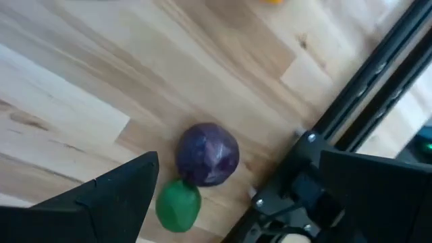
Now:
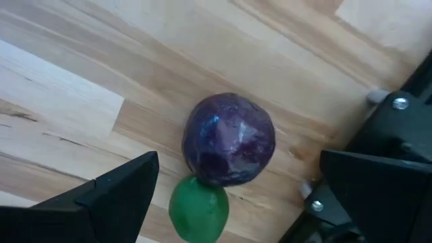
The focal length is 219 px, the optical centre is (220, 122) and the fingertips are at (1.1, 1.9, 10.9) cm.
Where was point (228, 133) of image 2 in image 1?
[213, 150]
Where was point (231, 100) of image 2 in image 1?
[214, 128]
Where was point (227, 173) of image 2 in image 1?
[207, 177]
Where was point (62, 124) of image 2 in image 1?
[70, 133]
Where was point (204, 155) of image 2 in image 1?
[194, 164]
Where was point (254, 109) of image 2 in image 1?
[229, 135]
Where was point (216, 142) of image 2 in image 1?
[204, 156]
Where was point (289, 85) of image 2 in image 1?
[248, 119]
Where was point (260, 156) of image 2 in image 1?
[229, 167]
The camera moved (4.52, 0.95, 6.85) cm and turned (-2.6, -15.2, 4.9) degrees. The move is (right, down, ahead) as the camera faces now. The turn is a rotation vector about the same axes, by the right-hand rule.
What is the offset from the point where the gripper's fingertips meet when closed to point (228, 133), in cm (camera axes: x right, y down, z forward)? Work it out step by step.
Match in image 1: (213, 150)
Lens distortion: small
With the camera's turn undone = (213, 150) rotated by (2.6, 15.2, -4.9) degrees = (274, 139)
Shift in x = 274 - 228 = 46 px
Pixels from centre = 274 - 220 = 54 px
Depth = (focal length * move right - pixels from centre * move ahead) / shift = (219 * 4.52 - 54 * 6.85) / 46 = (989.88 - 369.9) / 46 = 619.98 / 46 = 13.5 cm
Right of the camera = (x - centre x) * depth / focal length = (228 - 220) * 13.5 / 219 = 0.5 cm
Down from the camera = (y - centre y) * depth / focal length = (133 - 122) * 13.5 / 219 = 0.7 cm
Offset = (right, down, depth) - fingertips = (0.5, 0.7, 13.5) - (1.1, 1.9, 10.9) = (-0.6, -1.2, 2.6) cm
Between the fingers? no
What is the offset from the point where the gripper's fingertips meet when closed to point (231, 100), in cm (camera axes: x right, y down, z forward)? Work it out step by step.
Match in image 1: (214, 128)
Lens distortion: small
With the camera's turn undone = (214, 128) rotated by (2.6, 15.2, -4.9) degrees = (273, 116)
Shift in x = 273 - 231 = 42 px
Pixels from centre = 273 - 220 = 53 px
Depth = (focal length * move right - pixels from centre * move ahead) / shift = (219 * 4.52 - 53 * 6.85) / 42 = (989.88 - 363.05) / 42 = 626.83 / 42 = 14.9 cm
Right of the camera = (x - centre x) * depth / focal length = (231 - 220) * 14.9 / 219 = 0.7 cm
Down from the camera = (y - centre y) * depth / focal length = (100 - 122) * 14.9 / 219 = -1.5 cm
Offset = (right, down, depth) - fingertips = (0.7, -1.5, 14.9) - (1.1, 1.9, 10.9) = (-0.4, -3.4, 4.0) cm
Between the fingers? no
